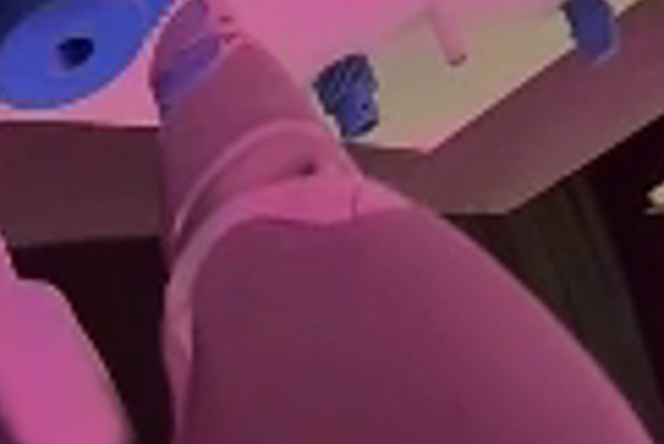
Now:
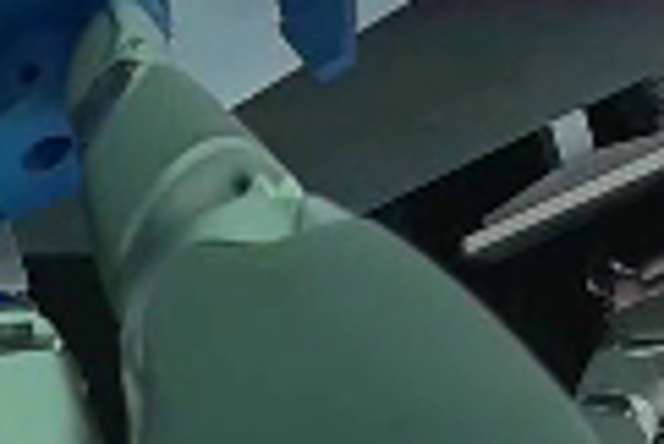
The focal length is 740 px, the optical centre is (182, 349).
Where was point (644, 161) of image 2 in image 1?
out of view
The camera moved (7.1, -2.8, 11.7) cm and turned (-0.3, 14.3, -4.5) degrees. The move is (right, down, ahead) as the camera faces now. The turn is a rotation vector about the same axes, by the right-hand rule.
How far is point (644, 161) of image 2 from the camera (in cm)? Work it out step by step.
Same point in image 1: out of view, so can't triangulate
Estimated depth ≈ 119.7 cm
